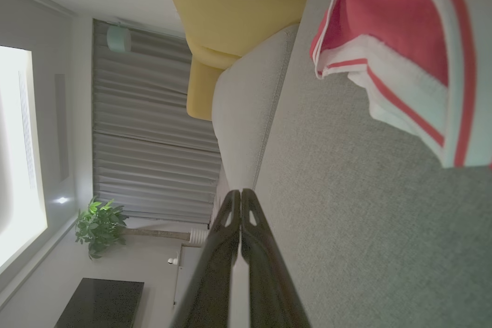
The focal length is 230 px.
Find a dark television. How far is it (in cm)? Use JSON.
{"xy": [102, 306], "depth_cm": 245.9}
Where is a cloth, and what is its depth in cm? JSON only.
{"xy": [434, 48], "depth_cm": 8.5}
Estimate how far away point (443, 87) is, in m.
0.085
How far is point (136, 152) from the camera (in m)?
3.768
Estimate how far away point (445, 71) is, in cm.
8.3
